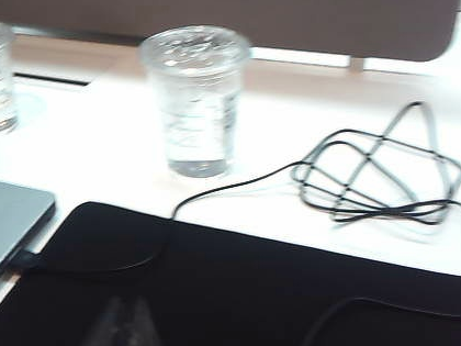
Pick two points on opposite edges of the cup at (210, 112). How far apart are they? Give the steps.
Real span ~ 13.4 cm
Endpoints: (189, 27), (225, 169)
Span in the image = sqrt((225 - 189)**2 + (169 - 27)**2) = 146 px
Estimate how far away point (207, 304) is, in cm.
33.7
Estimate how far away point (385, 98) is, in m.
0.576
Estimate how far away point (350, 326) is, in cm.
31.6
